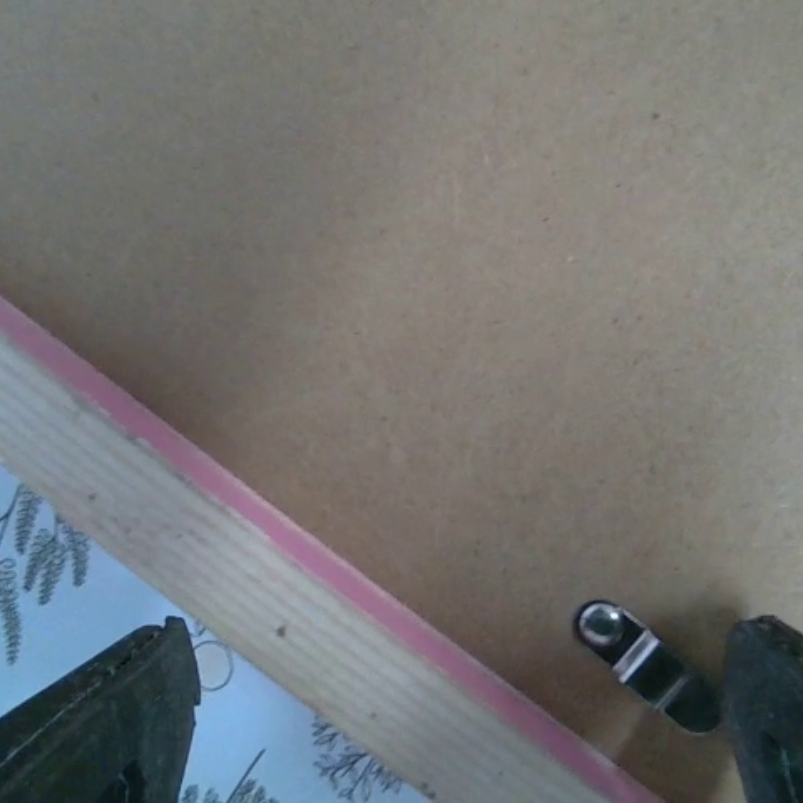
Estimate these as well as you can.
If I'm looking through this camera, how far away is the small metal clip located at (654, 673)? No need to be exact.
Answer:
0.10 m
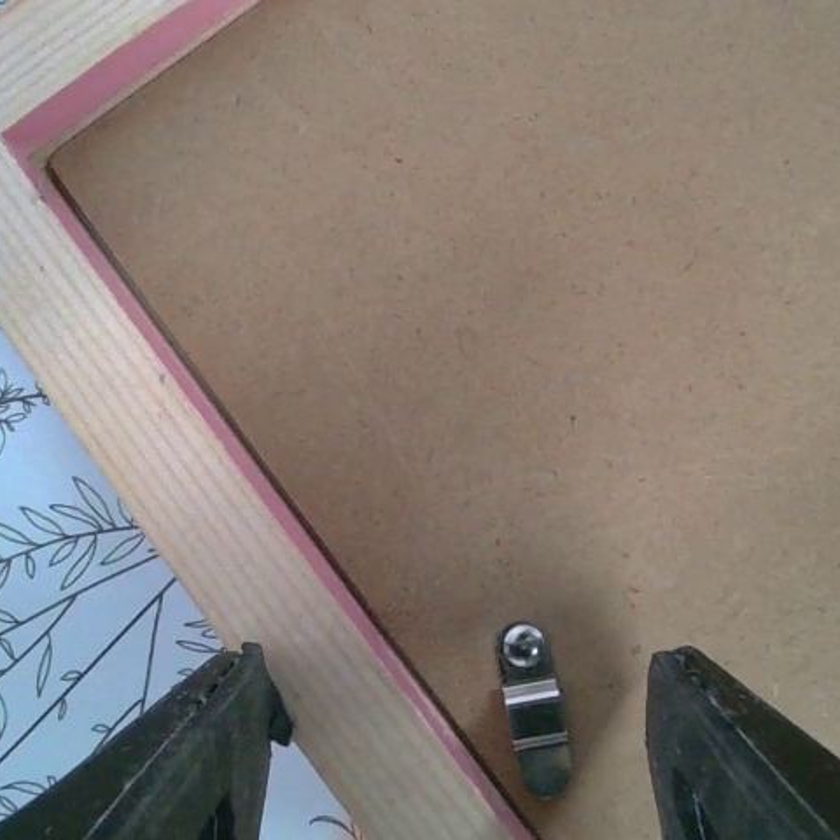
If I'm looking through this camera, how far away is the small metal clip located at (524, 651)? No need to be exact.
Answer:
0.11 m
